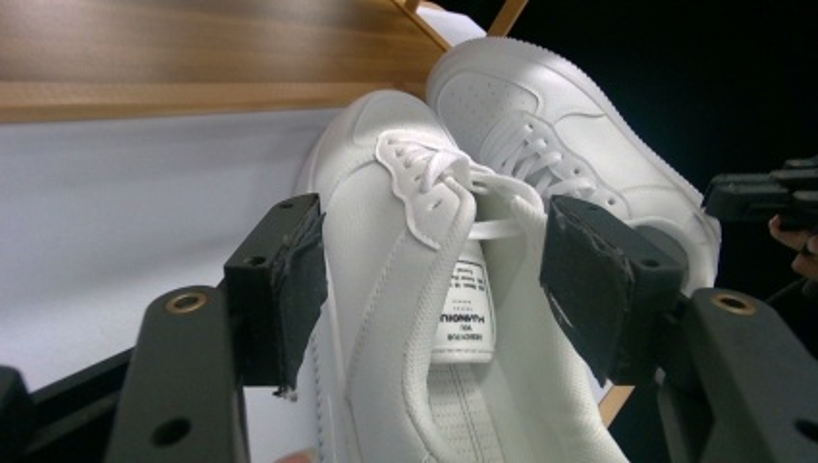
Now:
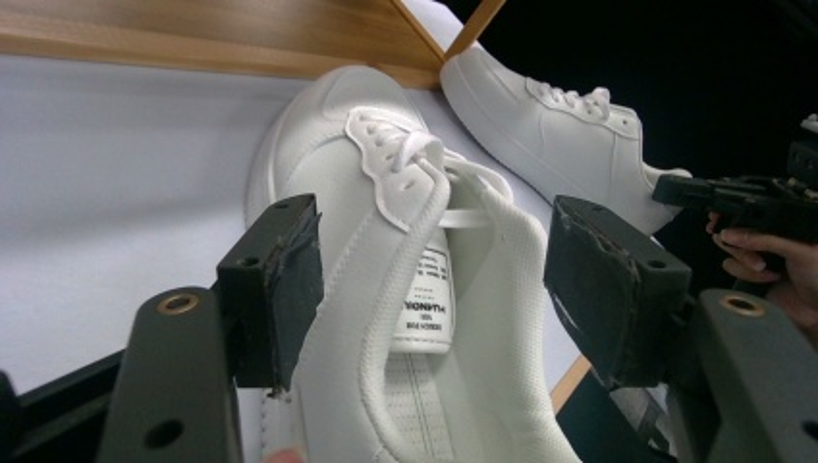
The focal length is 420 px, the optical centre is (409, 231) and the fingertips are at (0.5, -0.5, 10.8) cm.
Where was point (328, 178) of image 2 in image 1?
[363, 203]
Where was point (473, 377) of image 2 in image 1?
[518, 384]
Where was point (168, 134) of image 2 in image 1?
[214, 175]
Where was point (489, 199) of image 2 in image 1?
[518, 209]
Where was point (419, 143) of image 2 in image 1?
[444, 162]
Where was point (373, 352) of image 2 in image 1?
[414, 365]
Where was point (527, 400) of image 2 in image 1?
[572, 404]
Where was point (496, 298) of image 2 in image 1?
[533, 305]
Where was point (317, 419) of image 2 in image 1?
[368, 431]
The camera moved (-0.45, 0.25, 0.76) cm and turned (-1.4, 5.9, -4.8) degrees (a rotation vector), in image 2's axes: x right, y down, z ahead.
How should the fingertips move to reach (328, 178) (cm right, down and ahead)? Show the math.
Same point in image 1: (363, 203)
Lens distortion: small
Corrected for the turn = (363, 203) rotated by (1.4, -5.9, 4.8) degrees = (321, 186)
Parallax in y = 186 - 178 = 8 px, too small to triangulate
Depth ~ 18.2 cm
Right of the camera = (x - centre x) * depth / focal length = (328 - 409) * 18.2 / 420 = -3.5 cm
Down from the camera = (y - centre y) * depth / focal length = (178 - 231) * 18.2 / 420 = -2.3 cm
Offset = (right, down, depth) - fingertips = (-3.5, -2.3, 18.2) - (0.5, -0.5, 10.8) = (-4.0, -1.8, 7.4) cm
Between the fingers? no
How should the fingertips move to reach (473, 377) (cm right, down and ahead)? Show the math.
Same point in image 1: (518, 384)
Lens distortion: small
Corrected for the turn = (518, 384) rotated by (1.4, -5.9, 4.8) degrees = (460, 376)
Parallax in x = 460 - 473 = -13 px
Pixels from centre = 460 - 409 = 51 px
Depth = (focal length * move right - pixels from centre * move ahead) / parallax = (420 * (-0.45) - 51 * 0.76) / (-13) = (-189 - 38.76) / (-13) = -227.76 / (-13) = 17.5 cm
Right of the camera = (x - centre x) * depth / focal length = (473 - 409) * 17.5 / 420 = 2.7 cm
Down from the camera = (y - centre y) * depth / focal length = (377 - 231) * 17.5 / 420 = 6.1 cm
Offset = (right, down, depth) - fingertips = (2.7, 6.1, 17.5) - (0.5, -0.5, 10.8) = (2.2, 6.6, 6.7) cm
Between the fingers? no
